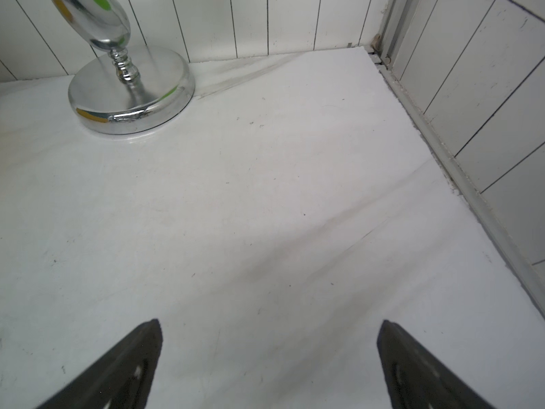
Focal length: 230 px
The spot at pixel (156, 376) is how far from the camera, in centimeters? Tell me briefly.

Roughly 14.9 centimeters from the viewpoint.

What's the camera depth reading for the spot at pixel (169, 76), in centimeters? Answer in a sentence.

It's about 29.2 centimeters away.

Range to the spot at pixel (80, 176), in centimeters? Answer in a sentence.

The depth is 23.6 centimeters.

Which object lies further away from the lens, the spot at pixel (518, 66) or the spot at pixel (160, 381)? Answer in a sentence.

That's the spot at pixel (518, 66).

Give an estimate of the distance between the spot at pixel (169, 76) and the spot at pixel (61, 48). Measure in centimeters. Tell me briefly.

Roughly 19.1 centimeters.

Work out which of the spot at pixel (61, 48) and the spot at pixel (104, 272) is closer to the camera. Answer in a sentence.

Pretty sure it's the spot at pixel (104, 272).

